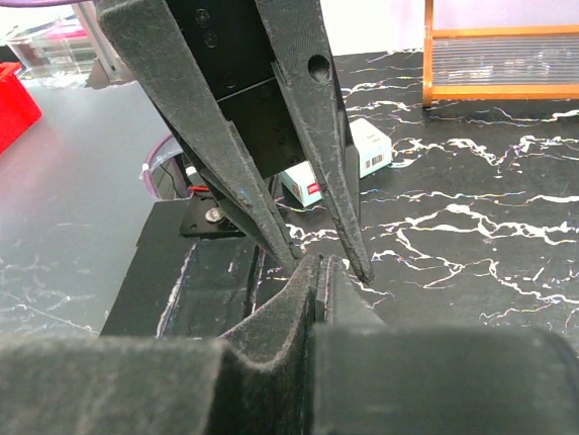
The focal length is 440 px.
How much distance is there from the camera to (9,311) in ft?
1.40

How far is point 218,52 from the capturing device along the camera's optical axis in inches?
6.22

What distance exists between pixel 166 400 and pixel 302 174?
407mm

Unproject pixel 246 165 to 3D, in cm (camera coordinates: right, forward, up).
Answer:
(-1.5, 15.8, 1.8)

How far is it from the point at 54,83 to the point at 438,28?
2.086 feet

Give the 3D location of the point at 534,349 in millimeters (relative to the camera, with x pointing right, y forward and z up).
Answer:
(18, 31, -10)

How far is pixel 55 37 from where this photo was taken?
0.80 m

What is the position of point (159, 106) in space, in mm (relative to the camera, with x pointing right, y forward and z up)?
(-43, 152, 37)

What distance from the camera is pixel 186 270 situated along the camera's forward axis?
0.42m

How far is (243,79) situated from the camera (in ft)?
0.54

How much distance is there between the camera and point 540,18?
1.951 ft

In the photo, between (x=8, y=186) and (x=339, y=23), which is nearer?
(x=8, y=186)

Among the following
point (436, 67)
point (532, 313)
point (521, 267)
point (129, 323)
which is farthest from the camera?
point (436, 67)

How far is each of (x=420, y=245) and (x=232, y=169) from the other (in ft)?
0.88

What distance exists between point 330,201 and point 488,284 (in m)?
0.24

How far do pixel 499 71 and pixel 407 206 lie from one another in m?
0.27

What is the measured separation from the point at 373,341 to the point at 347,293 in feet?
0.23

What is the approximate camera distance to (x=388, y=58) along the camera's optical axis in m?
0.64

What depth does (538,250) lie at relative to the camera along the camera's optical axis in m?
0.35

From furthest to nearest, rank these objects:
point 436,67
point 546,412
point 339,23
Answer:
point 339,23, point 436,67, point 546,412

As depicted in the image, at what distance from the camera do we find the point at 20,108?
66.2 cm

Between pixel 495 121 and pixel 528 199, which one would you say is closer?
pixel 528 199

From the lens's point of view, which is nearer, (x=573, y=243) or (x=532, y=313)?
(x=532, y=313)
